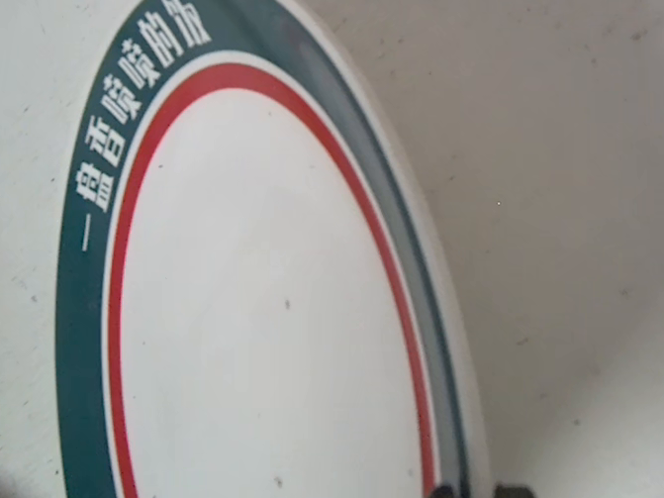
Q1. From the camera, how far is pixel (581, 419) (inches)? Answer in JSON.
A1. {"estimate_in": 5}

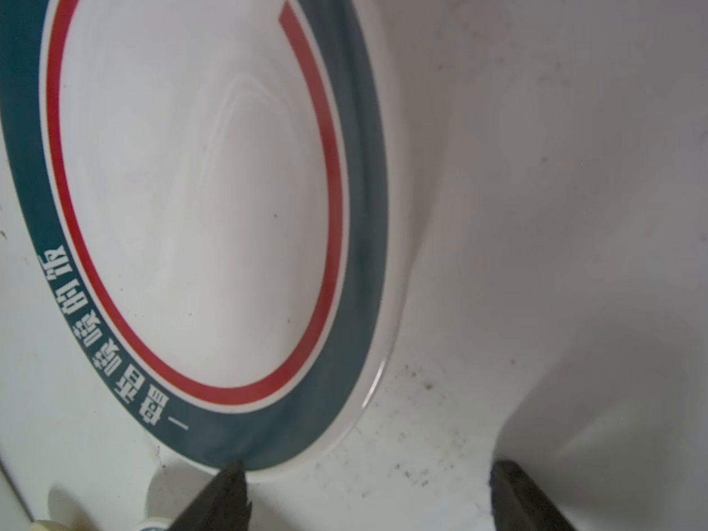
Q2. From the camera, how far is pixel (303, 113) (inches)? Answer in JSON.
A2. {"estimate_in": 4}

